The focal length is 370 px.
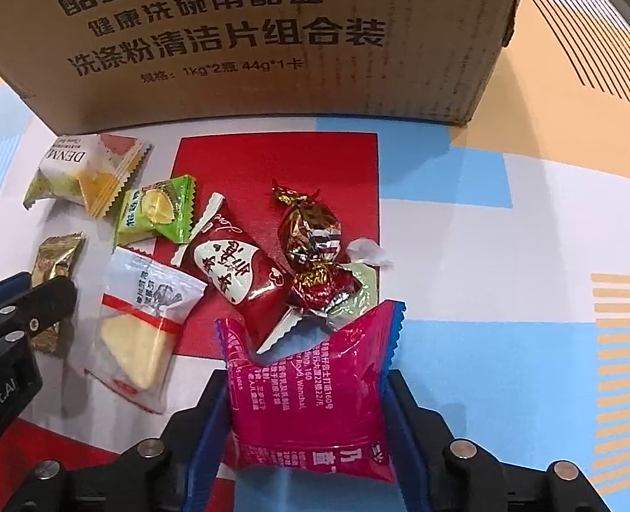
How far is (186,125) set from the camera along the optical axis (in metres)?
0.172

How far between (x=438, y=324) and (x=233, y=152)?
0.383 feet

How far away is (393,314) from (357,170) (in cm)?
7.8

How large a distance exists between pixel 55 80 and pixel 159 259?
10.6cm

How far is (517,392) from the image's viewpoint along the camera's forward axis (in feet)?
0.392

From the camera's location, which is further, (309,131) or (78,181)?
(309,131)

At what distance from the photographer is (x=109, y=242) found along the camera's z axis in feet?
0.503

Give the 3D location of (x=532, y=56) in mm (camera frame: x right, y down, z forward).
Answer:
(139, -130, 180)

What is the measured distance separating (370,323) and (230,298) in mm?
51

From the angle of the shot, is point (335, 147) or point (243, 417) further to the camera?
point (335, 147)

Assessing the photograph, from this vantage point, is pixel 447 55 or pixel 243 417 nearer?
pixel 243 417

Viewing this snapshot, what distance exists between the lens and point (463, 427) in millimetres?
117

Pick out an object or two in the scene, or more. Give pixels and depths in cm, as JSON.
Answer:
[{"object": "gold foil packet", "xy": [60, 256], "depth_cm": 14.5}, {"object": "pink packet", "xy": [306, 400], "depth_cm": 8.9}]

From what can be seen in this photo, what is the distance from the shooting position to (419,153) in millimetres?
157

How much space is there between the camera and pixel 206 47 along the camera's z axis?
0.122 m

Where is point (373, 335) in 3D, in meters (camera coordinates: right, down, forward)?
(0.015, 0.021, 0.095)

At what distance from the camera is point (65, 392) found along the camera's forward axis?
0.130 meters

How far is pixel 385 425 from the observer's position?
8.9 cm
